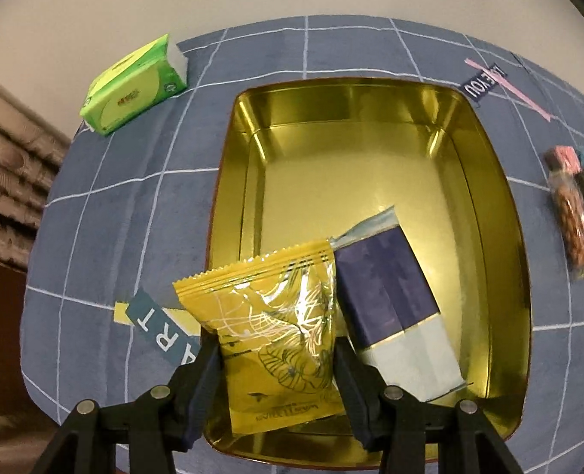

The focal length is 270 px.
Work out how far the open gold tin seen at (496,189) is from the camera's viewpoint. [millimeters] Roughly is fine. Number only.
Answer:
133
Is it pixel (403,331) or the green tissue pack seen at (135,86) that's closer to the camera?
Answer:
pixel (403,331)
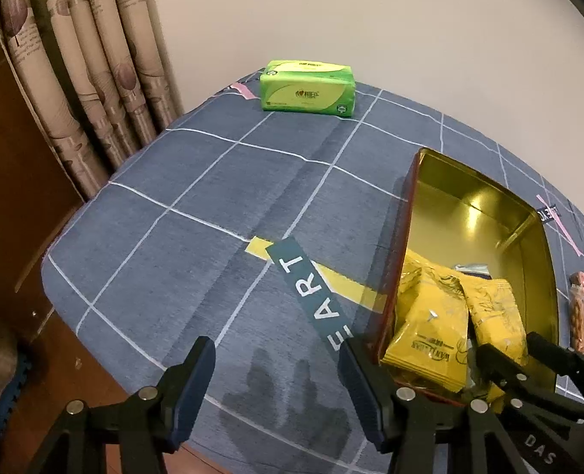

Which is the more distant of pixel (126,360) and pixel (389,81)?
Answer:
pixel (389,81)
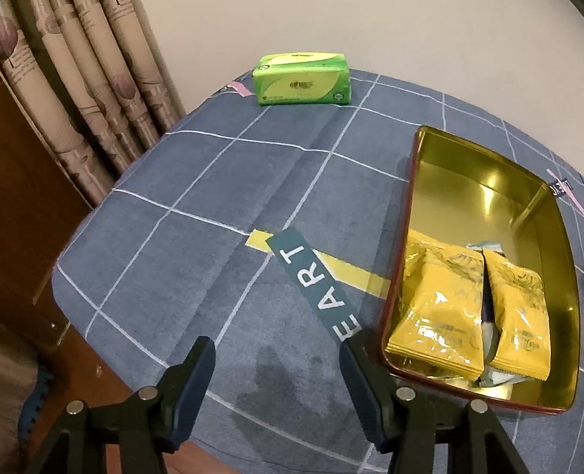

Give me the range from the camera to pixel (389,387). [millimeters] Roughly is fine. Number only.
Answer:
71
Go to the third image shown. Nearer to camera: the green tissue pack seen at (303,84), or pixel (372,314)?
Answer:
pixel (372,314)
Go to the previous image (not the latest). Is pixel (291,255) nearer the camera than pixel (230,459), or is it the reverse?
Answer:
pixel (230,459)
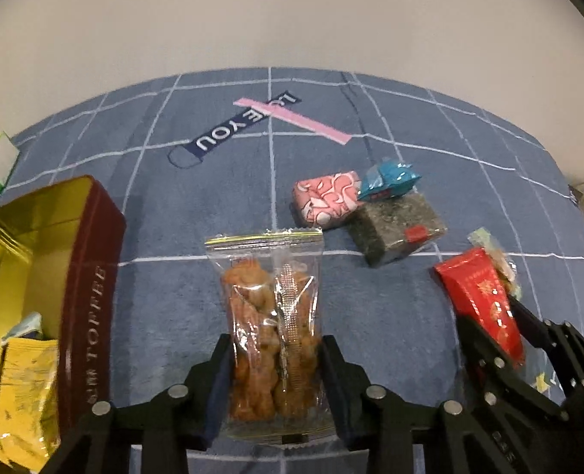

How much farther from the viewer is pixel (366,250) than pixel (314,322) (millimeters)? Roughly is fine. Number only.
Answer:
65
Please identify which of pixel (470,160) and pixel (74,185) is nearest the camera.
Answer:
pixel (74,185)
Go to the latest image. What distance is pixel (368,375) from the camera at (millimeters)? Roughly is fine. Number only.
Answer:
136
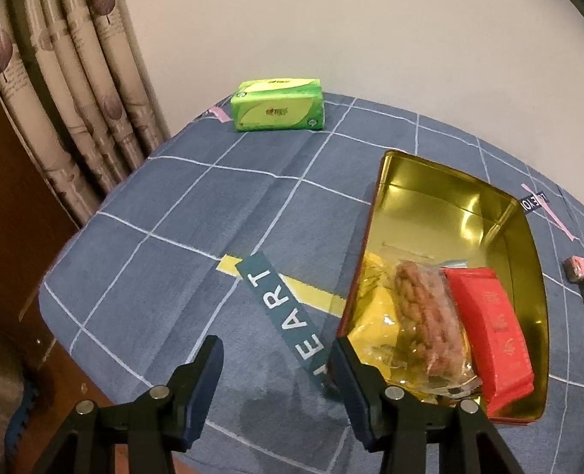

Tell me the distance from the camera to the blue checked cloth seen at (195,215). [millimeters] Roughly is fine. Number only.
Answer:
274
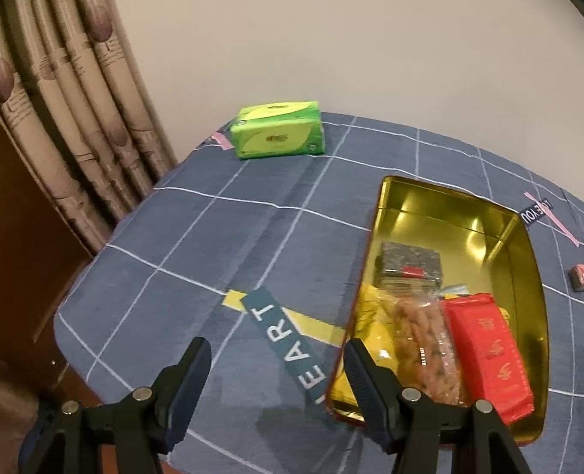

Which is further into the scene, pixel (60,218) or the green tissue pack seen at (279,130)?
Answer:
pixel (60,218)
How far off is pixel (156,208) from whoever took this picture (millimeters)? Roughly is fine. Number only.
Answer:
352
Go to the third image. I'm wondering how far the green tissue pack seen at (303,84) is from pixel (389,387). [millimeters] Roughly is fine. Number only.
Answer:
370
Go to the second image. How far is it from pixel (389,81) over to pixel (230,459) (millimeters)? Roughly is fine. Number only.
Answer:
600
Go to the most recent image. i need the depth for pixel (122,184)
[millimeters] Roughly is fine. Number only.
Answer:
683
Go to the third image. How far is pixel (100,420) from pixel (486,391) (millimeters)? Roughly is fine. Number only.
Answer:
221
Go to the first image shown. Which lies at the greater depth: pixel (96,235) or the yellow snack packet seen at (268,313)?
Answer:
pixel (96,235)
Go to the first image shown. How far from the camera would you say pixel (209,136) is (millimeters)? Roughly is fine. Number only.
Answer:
229
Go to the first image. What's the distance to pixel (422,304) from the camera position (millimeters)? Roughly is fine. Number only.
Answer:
137
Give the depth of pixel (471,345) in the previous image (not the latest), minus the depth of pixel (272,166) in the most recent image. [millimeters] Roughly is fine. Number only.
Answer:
-253
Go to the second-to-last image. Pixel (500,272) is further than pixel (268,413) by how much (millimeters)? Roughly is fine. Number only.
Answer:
66
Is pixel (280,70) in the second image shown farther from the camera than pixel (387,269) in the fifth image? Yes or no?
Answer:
yes
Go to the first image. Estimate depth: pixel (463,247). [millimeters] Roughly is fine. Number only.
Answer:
160
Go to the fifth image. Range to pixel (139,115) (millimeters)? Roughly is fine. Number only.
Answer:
657
